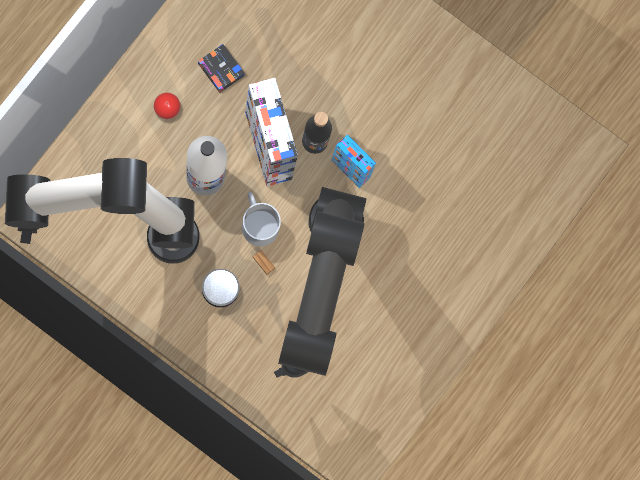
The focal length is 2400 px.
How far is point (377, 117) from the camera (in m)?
5.543
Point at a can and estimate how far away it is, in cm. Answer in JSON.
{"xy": [220, 288], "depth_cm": 541.5}
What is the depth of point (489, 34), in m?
6.262
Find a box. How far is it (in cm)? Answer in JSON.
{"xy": [271, 132], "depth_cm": 524.5}
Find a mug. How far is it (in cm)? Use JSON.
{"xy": [260, 223], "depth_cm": 547.8}
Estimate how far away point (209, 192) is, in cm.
545.4
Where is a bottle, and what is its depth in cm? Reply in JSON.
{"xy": [317, 133], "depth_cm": 535.8}
